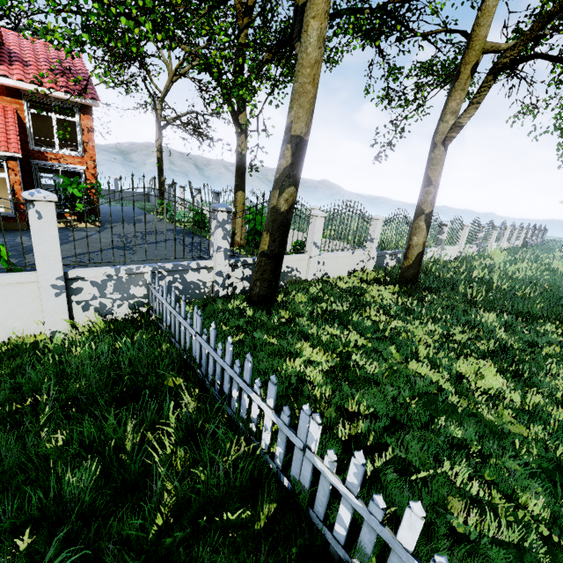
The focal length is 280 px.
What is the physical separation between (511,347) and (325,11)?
7.84 m

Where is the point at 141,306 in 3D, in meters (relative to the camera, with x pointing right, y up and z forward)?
(-3.05, -0.55, 6.13)

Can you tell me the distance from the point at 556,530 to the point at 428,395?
6.01 ft

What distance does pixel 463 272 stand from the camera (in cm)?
1317

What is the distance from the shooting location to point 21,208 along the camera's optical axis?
12.8m

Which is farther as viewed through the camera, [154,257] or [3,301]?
[154,257]

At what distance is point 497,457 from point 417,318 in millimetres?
4082

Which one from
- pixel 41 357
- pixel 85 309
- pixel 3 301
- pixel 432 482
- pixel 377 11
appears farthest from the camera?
pixel 377 11

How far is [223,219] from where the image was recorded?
6.60 m

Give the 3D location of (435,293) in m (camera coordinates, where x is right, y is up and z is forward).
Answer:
(5.00, -0.38, 9.11)

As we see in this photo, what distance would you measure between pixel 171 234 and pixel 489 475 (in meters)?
16.4

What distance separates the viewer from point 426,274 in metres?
11.6

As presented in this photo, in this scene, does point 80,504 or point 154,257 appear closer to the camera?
point 80,504

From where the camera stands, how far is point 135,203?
3036cm

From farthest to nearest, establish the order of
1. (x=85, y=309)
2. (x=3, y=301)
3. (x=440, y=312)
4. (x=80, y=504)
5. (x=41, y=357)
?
1. (x=440, y=312)
2. (x=85, y=309)
3. (x=3, y=301)
4. (x=41, y=357)
5. (x=80, y=504)

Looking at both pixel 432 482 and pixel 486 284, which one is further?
pixel 486 284

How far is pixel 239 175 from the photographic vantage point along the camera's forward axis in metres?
13.9

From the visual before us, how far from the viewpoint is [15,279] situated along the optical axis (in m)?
4.66

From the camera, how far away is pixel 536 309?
8.73 meters

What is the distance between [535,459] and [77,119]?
67.4ft

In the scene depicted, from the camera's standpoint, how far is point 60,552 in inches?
84.3

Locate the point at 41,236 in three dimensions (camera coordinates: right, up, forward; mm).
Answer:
(-3938, 744, 4625)

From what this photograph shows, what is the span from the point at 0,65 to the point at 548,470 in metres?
21.8
